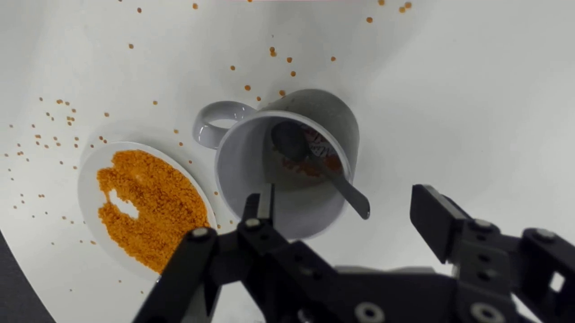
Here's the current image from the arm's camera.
Operator: What's the range from the camera to point (x=489, y=25) in inches? Use a full sentence.
Robot: Point (x=489, y=25) has a depth from the camera of 8.4 inches.
Operator: Could you estimate how far the white bowl at (x=87, y=193) is from the camera in inches? Use a full sentence.
Robot: In this image, the depth of the white bowl at (x=87, y=193) is roughly 14.7 inches.
Operator: How much distance separates the camera from point (x=269, y=88) in inches? Use a full sentence.
Robot: The camera depth at point (x=269, y=88) is 10.8 inches.
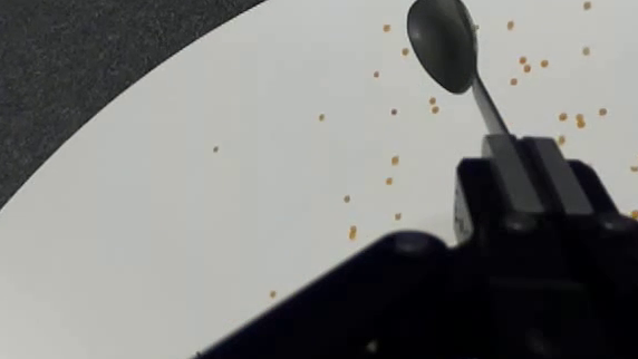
Operator: What's the range from the camera to point (x=544, y=45) in inches? Use a full sentence.
Robot: Point (x=544, y=45) has a depth from the camera of 17.7 inches.
Operator: Could you estimate how far point (x=541, y=69) is from the camera in inches? Use a full sentence.
Robot: In this image, the depth of point (x=541, y=69) is roughly 17.7 inches.
Operator: How much distance separates the camera from point (x=472, y=0) in inches? Use a full sentence.
Robot: The camera depth at point (x=472, y=0) is 18.9 inches.
